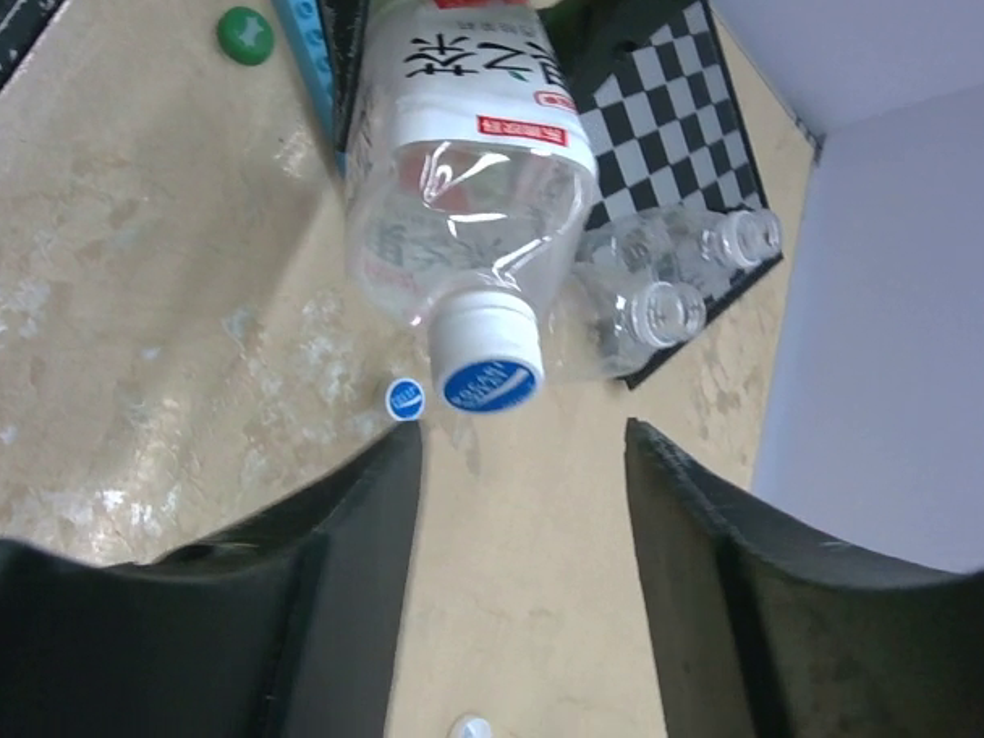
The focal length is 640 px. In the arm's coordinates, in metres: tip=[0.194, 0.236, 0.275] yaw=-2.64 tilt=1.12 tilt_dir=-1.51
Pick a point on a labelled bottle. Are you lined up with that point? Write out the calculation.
Labelled bottle: at (471, 164)
Where the gripper would land if lowered straight down: (213, 419)
Error right in the image ≈ 0.002 m
Error up in the image ≈ 0.073 m
Image right, in the arm's axes = (cos(yaw), sin(yaw)) = (cos(-2.64), sin(-2.64)) = (-0.877, -0.481)
Image up, in the arm's axes = (-sin(yaw), cos(yaw)) = (0.481, -0.877)
Move = error right * image right + error up * image up = 0.002 * (-0.877, -0.481) + 0.073 * (0.481, -0.877) = (0.033, -0.065) m
Goal = tip + move = (0.194, 0.236) + (0.033, -0.065) = (0.227, 0.171) m
Distance to move = sqrt(0.033^2 + (-0.065)^2) = 0.073 m
Lined up (within 0.02 m)? 0.073 >= 0.02, so no
